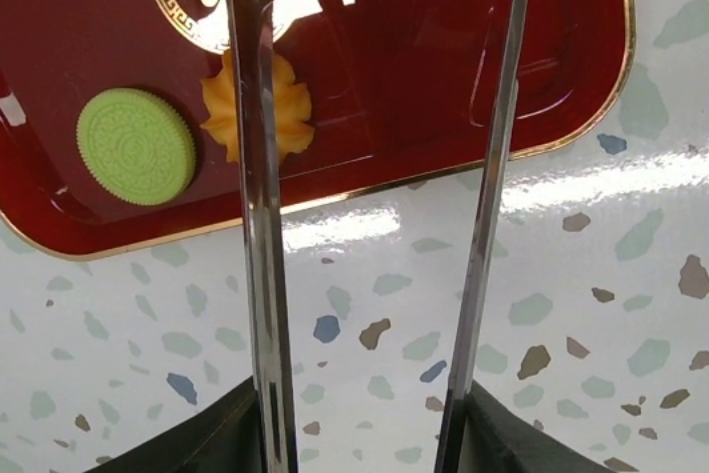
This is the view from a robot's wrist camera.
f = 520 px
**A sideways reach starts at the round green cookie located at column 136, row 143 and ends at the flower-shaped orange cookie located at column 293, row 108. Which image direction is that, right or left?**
Right

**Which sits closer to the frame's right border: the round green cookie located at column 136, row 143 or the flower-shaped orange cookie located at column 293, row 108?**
The flower-shaped orange cookie

